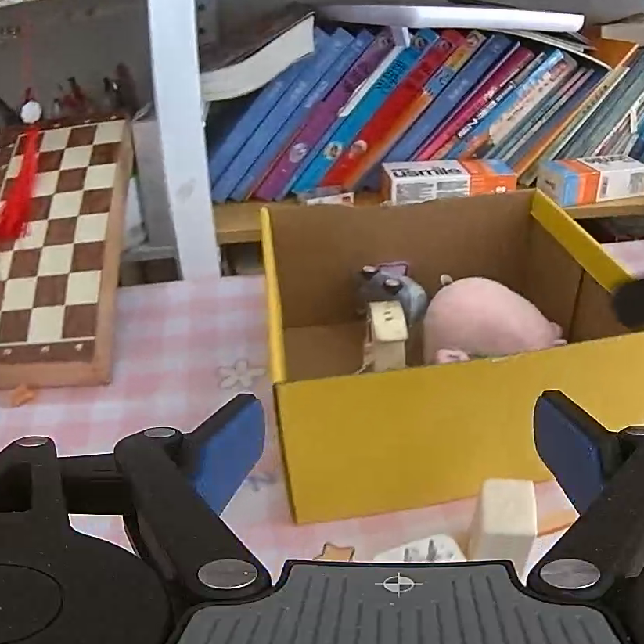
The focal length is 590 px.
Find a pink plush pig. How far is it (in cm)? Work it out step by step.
Pixel: (487, 317)
Endpoints: (422, 324), (540, 310)
Apparent size = sqrt((540 - 422)**2 + (324 - 310)**2) = 119 px
Physical size ~ 8.9 cm
Distance from the camera = focal length * physical size / apparent size = 590 * 8.9 / 119 = 44.1 cm
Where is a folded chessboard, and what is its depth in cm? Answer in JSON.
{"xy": [48, 254], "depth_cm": 43.7}
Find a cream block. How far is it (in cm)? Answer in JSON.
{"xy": [502, 516], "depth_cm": 28.1}
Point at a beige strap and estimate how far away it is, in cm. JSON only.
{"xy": [389, 340], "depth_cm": 36.5}
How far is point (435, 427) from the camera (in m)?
0.307
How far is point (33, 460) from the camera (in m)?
0.078
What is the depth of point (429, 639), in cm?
5.0
